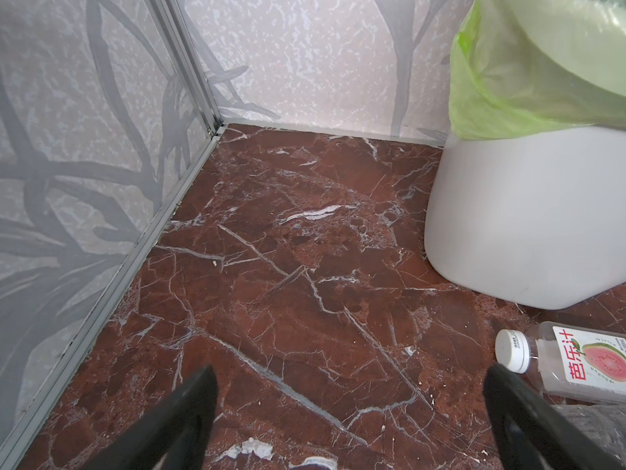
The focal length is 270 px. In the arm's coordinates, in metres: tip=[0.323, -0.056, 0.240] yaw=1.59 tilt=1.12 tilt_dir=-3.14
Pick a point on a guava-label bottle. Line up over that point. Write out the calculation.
Guava-label bottle: pixel (593, 367)
Where the gripper would land: (339, 427)
Offset right in the image ≈ 0.251 m
Offset up in the image ≈ 0.041 m
Image right, in the arm's axes = (cos(yaw), sin(yaw)) = (cos(1.59), sin(1.59)) = (-0.019, 1.000)
Image up, in the arm's axes = (-sin(yaw), cos(yaw)) = (-1.000, -0.019)
Move = offset right * image right + offset up * image up = 0.251 * (-0.019, 1.000) + 0.041 * (-1.000, -0.019) = (-0.046, 0.250) m
New position = tip + move = (0.323, -0.056) + (-0.046, 0.250) = (0.277, 0.194) m
Distance to move = sqrt((-0.046)^2 + 0.250^2) = 0.254 m
Lined up already (within 0.02 m)? 0.254 >= 0.02, so no
